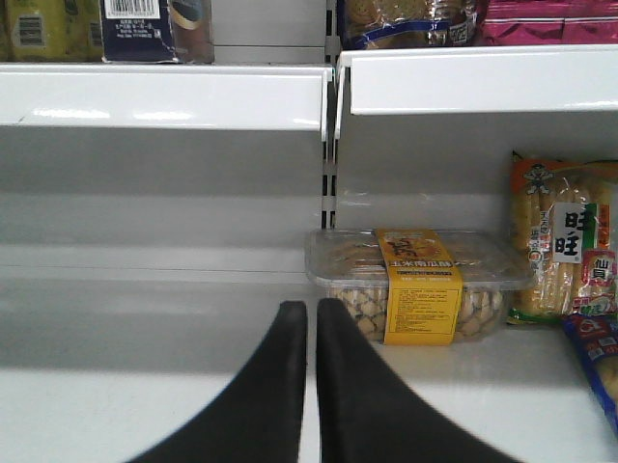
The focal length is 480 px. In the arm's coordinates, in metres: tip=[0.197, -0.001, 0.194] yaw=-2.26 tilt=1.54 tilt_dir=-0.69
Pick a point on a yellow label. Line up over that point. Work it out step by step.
Yellow label: pixel (417, 284)
Spot straight below the gripper: (312, 405)
Error right in the picture: about 0.110 m
Error up in the picture: about 0.323 m
Picture right, in the arm's axes = (cos(yaw), sin(yaw)) = (cos(-2.26), sin(-2.26)) = (-0.636, -0.772)
Picture up, in the arm's axes = (-sin(yaw), cos(yaw)) = (0.772, -0.636)
Move = error right * picture right + error up * picture up = 0.110 * (-0.636, -0.772) + 0.323 * (0.772, -0.636) = (0.179, -0.290) m
Target = tip + move = (0.197, -0.001) + (0.179, -0.290) = (0.376, -0.291) m
Length of the move = sqrt(0.179^2 + (-0.290)^2) = 0.341 m
Already lined up (within 0.02 m)? 0.341 >= 0.02, so no
